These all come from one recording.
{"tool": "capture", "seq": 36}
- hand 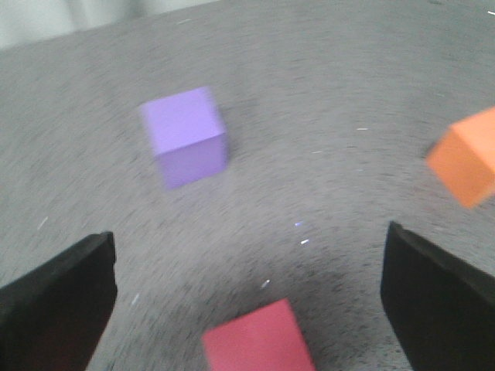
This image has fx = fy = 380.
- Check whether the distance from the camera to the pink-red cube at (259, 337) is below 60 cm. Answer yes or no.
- yes
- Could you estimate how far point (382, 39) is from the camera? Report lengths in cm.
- 49.5 cm
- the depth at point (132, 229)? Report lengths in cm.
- 35.2 cm
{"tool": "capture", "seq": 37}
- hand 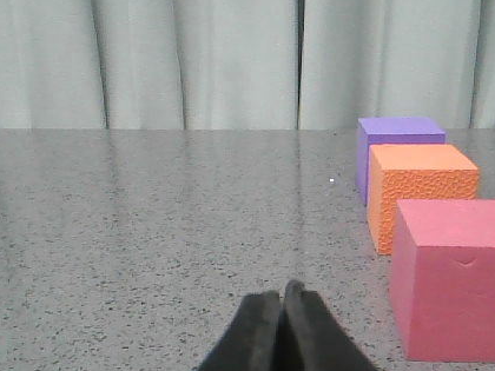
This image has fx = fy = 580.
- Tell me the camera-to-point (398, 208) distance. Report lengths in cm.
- 29.7 cm
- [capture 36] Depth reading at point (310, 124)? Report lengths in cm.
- 41.8 cm
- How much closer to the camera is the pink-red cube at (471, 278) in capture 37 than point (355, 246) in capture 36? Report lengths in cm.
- 8.9 cm
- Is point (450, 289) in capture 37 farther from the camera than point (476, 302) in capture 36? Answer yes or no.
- yes
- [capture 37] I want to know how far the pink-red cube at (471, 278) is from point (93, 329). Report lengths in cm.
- 19.0 cm
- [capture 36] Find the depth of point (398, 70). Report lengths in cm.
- 46.3 cm
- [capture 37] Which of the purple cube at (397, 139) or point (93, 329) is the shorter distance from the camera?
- point (93, 329)
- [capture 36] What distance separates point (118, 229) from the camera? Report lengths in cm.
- 35.2 cm
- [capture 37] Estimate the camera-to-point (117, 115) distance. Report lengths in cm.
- 74.6 cm
